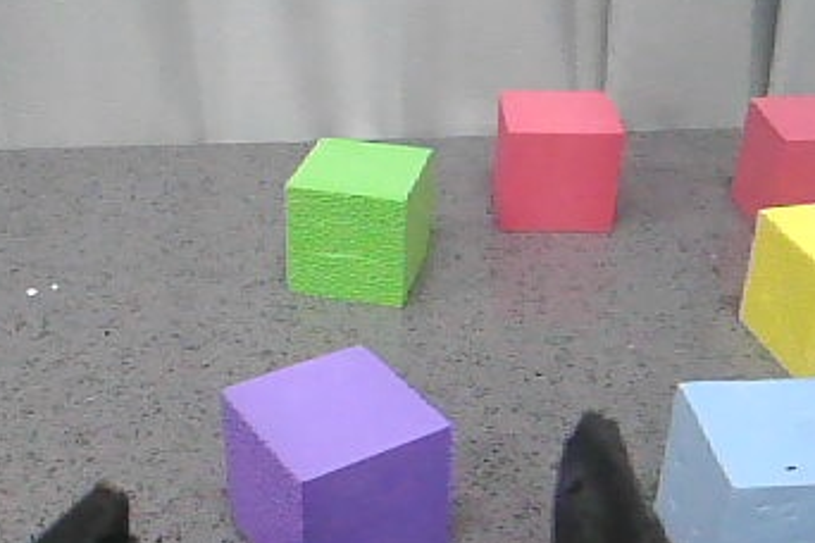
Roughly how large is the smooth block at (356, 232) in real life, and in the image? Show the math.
Physical size ≈ 7.9 cm
Edge pixels: (350, 298), (366, 144)
Size in pixels = √((366 - 350)² + (298 - 144)²) = 155 px
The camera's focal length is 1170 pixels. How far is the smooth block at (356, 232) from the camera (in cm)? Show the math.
Distance from the camera = focal length · physical size / size in pixels = 1170 · 7.9 / 155 = 59.6 cm
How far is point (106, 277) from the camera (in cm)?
60.2
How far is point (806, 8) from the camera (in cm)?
73.3
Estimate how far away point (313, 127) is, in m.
0.754
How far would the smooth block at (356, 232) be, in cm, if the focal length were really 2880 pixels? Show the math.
Distance from the camera = focal length · physical size / size in pixels = 2880 · 7.9 / 155 = 146.8 cm
